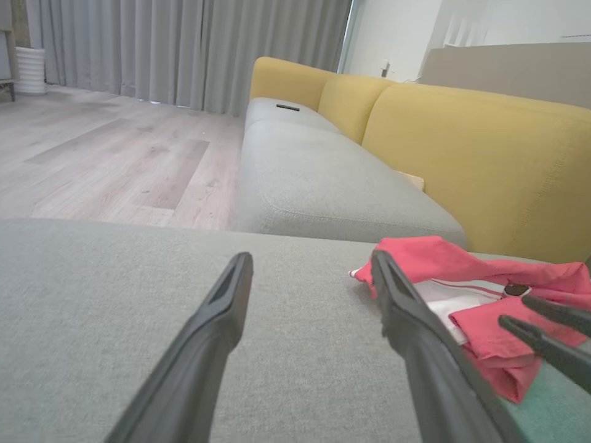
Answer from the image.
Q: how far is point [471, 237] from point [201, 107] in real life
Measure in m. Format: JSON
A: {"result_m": 3.392}
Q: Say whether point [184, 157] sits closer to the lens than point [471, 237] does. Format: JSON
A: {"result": false}
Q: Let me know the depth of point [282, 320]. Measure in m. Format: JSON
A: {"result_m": 0.282}
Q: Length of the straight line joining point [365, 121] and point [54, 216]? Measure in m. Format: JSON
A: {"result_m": 1.485}
